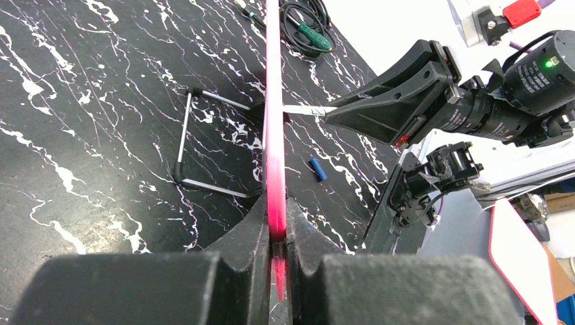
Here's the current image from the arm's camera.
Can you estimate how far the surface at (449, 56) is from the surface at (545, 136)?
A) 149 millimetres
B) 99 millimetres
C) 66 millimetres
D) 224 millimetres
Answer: A) 149 millimetres
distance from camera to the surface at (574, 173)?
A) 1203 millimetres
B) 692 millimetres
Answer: B) 692 millimetres
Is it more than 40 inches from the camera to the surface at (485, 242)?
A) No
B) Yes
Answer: A) No
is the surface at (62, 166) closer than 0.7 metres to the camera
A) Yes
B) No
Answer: A) Yes
